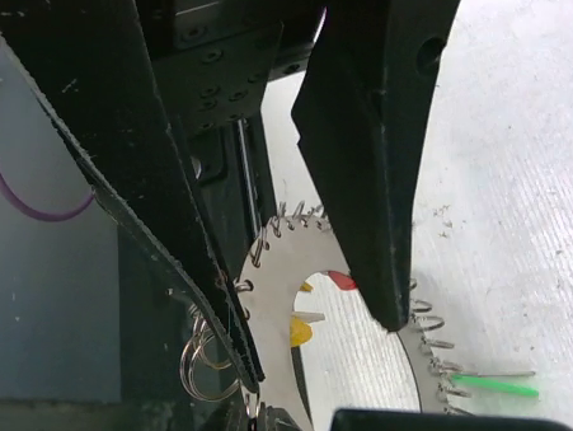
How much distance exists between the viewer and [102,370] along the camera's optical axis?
1.349 feet

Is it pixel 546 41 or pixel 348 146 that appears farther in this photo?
pixel 546 41

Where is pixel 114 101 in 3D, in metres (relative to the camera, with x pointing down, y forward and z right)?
(-0.019, 0.081, -0.029)

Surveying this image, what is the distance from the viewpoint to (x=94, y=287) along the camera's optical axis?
0.439 m

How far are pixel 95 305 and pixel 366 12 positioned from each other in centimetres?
39.7

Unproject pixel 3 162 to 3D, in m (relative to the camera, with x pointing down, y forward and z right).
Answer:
(-0.063, 0.562, -0.334)

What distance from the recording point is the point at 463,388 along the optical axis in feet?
0.979

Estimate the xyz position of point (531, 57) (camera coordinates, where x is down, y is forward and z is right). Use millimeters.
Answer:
(-105, 337, 163)

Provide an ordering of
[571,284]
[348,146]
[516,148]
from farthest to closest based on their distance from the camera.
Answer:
[516,148], [571,284], [348,146]

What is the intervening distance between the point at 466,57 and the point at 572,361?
0.206 metres

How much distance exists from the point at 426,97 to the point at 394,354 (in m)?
0.239

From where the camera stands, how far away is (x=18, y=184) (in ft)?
1.754

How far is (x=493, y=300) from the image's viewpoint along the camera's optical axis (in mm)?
305

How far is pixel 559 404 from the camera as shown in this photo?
0.907 ft

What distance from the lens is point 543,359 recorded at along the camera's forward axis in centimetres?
28.6

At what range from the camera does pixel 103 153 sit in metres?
0.087

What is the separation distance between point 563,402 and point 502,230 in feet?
0.319

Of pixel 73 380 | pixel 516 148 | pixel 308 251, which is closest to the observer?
pixel 308 251

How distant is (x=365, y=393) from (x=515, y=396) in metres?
0.085

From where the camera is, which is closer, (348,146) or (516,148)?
(348,146)

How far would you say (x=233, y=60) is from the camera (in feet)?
0.412

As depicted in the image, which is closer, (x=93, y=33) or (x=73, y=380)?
(x=93, y=33)

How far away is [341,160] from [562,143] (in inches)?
9.23
